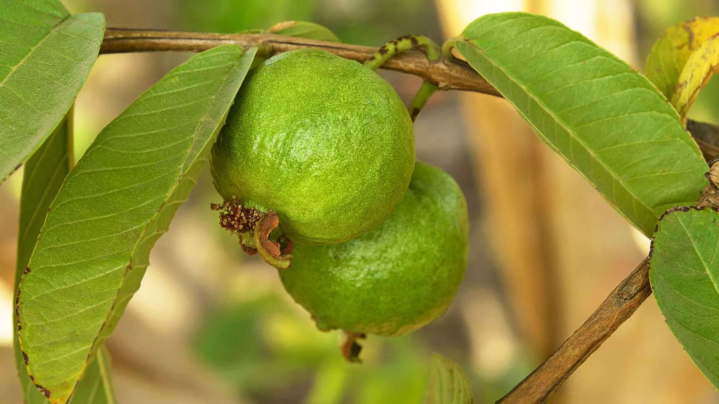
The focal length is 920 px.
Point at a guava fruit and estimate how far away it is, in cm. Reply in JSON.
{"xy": [316, 146], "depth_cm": 24.4}
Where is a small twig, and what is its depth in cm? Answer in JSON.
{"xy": [281, 42], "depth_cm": 28.7}
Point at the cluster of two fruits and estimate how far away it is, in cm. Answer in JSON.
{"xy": [340, 195], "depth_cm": 24.9}
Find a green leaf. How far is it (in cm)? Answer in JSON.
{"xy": [591, 112], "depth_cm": 26.4}
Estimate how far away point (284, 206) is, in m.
0.251
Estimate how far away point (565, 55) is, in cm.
26.6
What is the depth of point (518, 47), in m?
0.271
